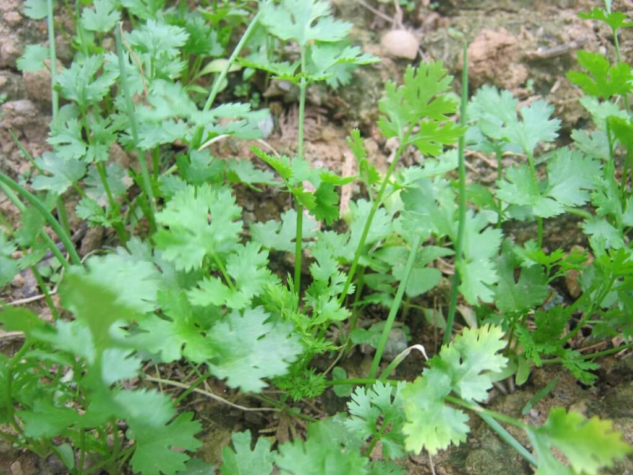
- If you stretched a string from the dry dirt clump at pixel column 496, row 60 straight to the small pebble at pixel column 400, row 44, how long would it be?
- 0.050 metres
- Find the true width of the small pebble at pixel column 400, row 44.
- 0.015 metres
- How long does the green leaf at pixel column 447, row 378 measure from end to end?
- 0.053 metres
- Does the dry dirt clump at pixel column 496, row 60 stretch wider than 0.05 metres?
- No
